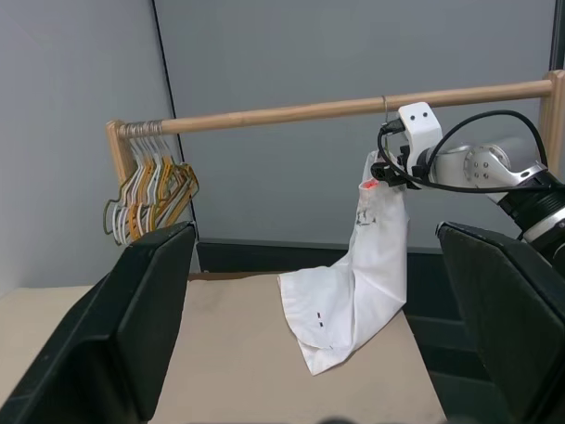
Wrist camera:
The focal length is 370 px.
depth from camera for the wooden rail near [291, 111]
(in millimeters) Its depth is about 691 millimeters.
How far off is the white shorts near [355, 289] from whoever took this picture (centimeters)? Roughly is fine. Around 58 centimeters.
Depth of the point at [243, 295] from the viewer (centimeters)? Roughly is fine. Its depth is about 66 centimeters.
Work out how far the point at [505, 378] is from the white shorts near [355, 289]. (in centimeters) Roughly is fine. I'd say 52 centimeters.
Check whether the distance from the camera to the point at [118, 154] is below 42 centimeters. Nope.
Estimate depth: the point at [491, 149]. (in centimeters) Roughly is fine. It's about 37 centimeters away.
